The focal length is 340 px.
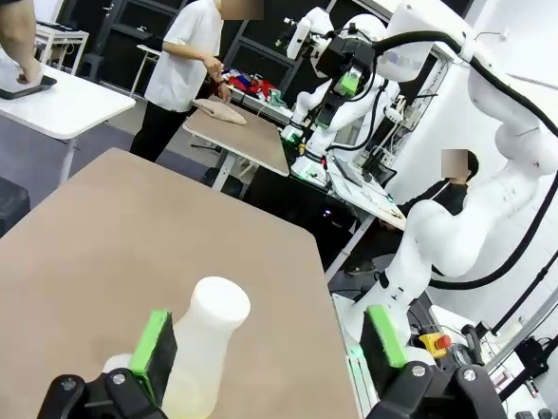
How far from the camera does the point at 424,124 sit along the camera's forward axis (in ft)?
14.39

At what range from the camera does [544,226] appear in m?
2.14

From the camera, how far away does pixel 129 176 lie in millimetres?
736

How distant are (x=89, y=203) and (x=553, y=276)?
8.939 ft

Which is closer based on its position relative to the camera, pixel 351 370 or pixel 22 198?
pixel 351 370

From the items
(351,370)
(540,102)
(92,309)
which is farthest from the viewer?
(540,102)

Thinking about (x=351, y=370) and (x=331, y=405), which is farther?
(x=351, y=370)

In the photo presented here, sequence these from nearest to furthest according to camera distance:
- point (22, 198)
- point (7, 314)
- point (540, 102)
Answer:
point (7, 314), point (22, 198), point (540, 102)

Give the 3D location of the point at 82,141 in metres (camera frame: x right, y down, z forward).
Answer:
(-1.734, -0.617, 2.656)

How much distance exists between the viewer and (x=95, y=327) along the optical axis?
0.37 m

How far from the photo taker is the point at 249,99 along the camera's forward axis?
140.97 inches

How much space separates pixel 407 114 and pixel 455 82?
84.9 centimetres

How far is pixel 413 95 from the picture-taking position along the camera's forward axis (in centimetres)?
457.9

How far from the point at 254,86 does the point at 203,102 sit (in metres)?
1.94

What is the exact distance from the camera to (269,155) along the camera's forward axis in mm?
1910

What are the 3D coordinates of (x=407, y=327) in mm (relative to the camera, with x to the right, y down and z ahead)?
(347, 313, 841)

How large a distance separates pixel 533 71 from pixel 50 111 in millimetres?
3972

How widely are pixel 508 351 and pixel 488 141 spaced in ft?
10.13

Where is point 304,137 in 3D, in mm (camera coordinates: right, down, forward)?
(188, -538, 2523)

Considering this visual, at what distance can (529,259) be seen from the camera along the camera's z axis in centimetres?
218.5

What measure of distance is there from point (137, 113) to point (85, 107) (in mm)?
3305

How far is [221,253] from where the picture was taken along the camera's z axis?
65.7 cm

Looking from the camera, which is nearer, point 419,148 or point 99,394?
point 99,394
